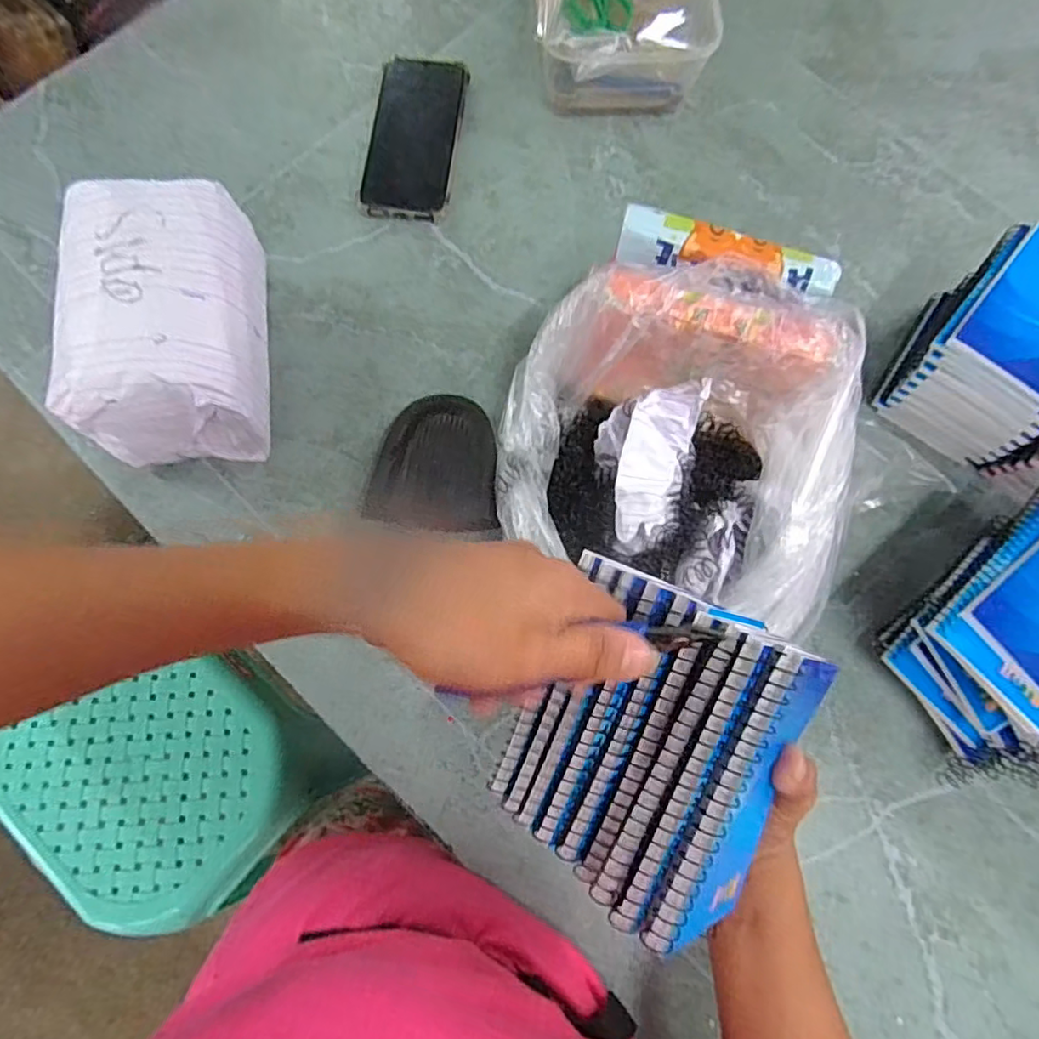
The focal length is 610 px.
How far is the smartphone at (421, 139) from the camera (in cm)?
55.7
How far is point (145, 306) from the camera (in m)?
0.388
